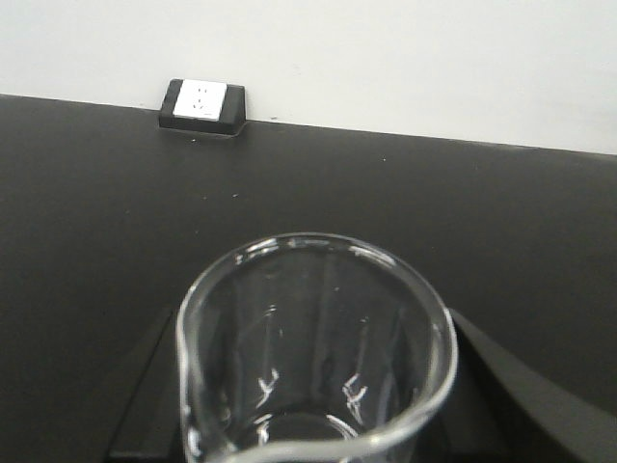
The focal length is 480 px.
Question: Determine whether the point at column 474, row 346 or the point at column 176, row 140 is closer to the camera.
Answer: point at column 474, row 346

Question: How far does the camera sit from the point at column 372, row 112, in inches?
Answer: 36.8

Question: Depth comparison between the point at column 203, row 259 and the point at column 144, row 415: which is farther?
Answer: point at column 203, row 259

Question: Which one is closer to the lens, the point at column 127, row 343 or the point at column 475, row 243, in this image?
Answer: point at column 127, row 343

Question: What is the direct line distance between the point at column 176, row 140 and the point at column 144, row 415, in inches?
Answer: 32.5

